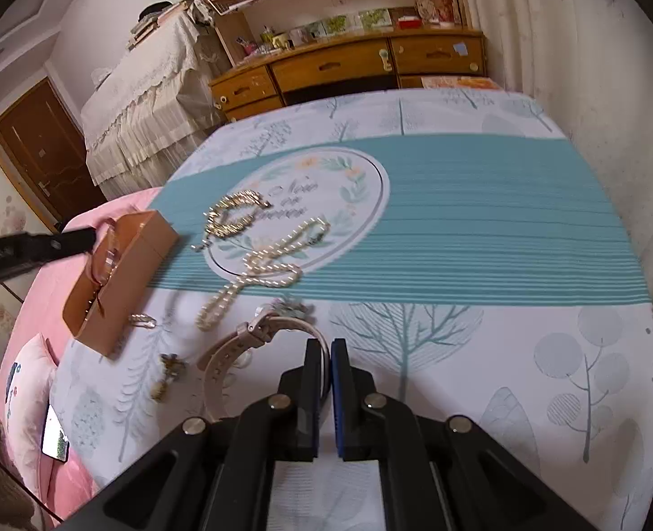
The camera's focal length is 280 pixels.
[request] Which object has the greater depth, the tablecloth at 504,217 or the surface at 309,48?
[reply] The surface at 309,48.
